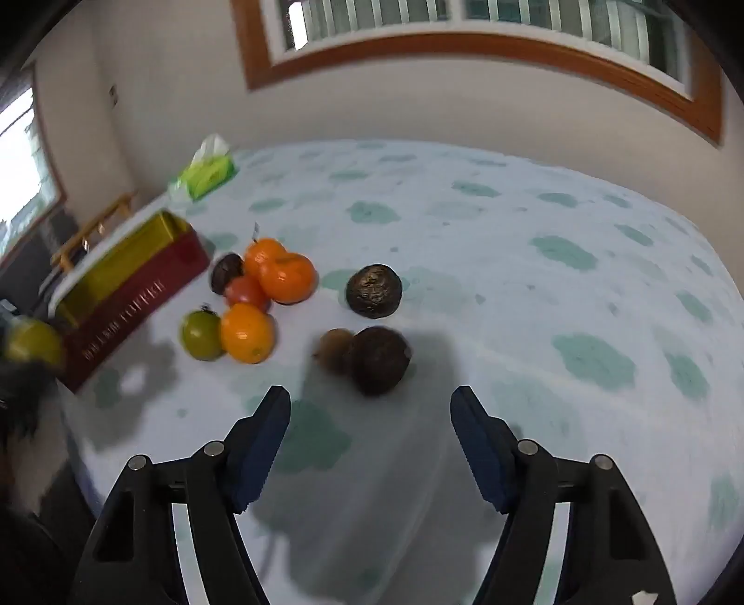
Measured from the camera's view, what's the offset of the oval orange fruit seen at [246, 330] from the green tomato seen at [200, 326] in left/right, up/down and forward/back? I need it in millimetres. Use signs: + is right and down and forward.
38, 2, -4

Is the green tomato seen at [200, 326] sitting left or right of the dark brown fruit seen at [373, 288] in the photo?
left

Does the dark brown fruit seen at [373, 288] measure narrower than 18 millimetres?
no

